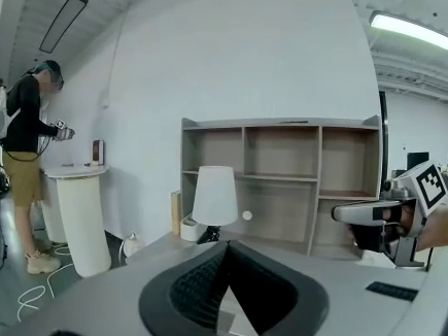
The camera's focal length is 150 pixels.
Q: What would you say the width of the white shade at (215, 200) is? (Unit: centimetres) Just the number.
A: 13.5
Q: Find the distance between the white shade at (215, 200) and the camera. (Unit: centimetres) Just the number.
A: 47.7
